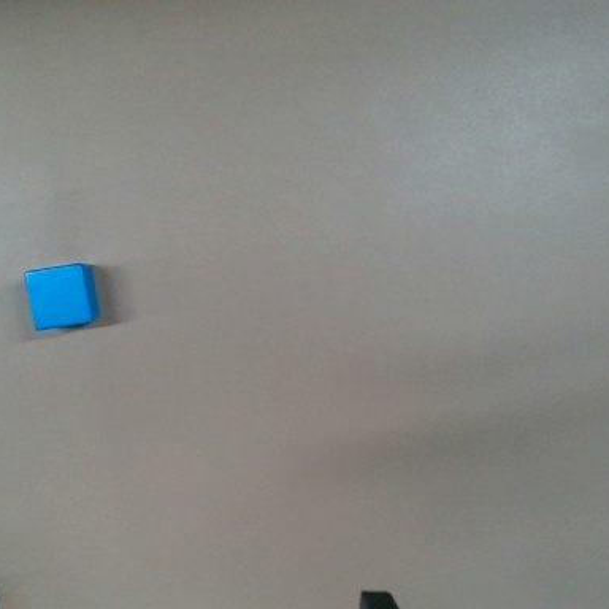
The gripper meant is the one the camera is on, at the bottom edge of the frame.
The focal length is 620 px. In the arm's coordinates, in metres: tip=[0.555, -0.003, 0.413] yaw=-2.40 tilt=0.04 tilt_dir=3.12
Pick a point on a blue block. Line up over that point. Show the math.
Blue block: at (61, 298)
Going straight down, the gripper lands at: (196, 383)
Offset right in the picture ≈ -0.110 m
Offset up in the picture ≈ 0.079 m
Picture right, in the arm's axes = (cos(yaw), sin(yaw)) = (cos(-2.40), sin(-2.40)) = (-0.737, -0.675)
Picture up, in the arm's axes = (-sin(yaw), cos(yaw)) = (0.675, -0.737)
Move = offset right × picture right + offset up × picture up = -0.110 × (-0.737, -0.675) + 0.079 × (0.675, -0.737) = (0.134, 0.016) m
Target = tip + move = (0.555, -0.003) + (0.134, 0.016) = (0.689, 0.013) m
Length of the move = √(0.134² + 0.016²) = 0.135 m
Lined up already (within 0.02 m)? 0.135 ≥ 0.02, so no
